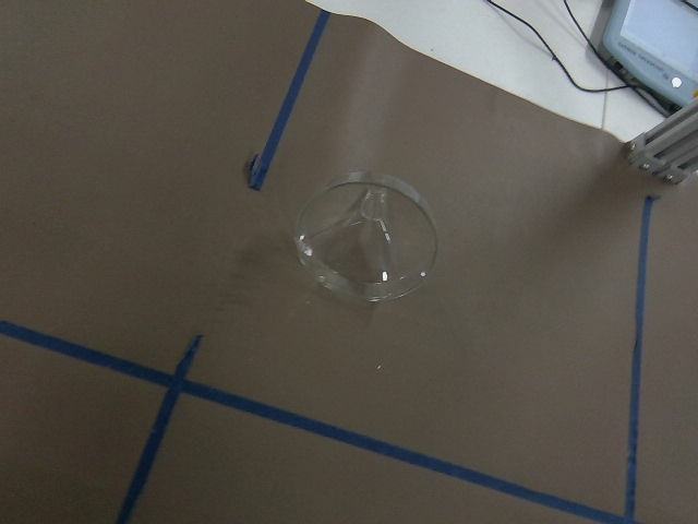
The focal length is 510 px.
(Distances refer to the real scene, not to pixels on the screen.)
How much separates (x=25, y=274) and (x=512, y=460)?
0.417m

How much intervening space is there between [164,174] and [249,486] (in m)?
0.261

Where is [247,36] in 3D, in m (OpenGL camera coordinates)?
(-0.099, 0.221, -0.492)

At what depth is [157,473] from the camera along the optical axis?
0.362 m

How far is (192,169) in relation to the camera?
437 millimetres

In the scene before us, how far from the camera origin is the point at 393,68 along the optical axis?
52.4 centimetres

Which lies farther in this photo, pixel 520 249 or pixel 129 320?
pixel 520 249

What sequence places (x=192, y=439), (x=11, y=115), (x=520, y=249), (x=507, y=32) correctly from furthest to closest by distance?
(x=507, y=32), (x=520, y=249), (x=11, y=115), (x=192, y=439)

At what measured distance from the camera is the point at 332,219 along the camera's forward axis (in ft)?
1.496

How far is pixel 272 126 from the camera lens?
1.540 feet

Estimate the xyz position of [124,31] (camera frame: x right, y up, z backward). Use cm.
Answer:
(-20.5, 21.3, -46.1)

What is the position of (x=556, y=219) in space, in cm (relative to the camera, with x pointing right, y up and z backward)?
(21.3, 4.5, -51.8)

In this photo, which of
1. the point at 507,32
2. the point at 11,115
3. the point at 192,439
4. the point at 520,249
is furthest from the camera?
the point at 507,32

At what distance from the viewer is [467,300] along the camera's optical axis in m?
0.465

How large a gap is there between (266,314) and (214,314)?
4.2cm

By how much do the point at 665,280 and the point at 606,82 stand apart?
1.219 ft

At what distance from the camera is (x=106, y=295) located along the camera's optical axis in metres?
0.390

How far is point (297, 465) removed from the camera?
1.269ft

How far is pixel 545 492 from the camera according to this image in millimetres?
429

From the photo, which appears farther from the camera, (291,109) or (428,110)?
(428,110)

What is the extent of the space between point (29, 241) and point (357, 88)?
320mm
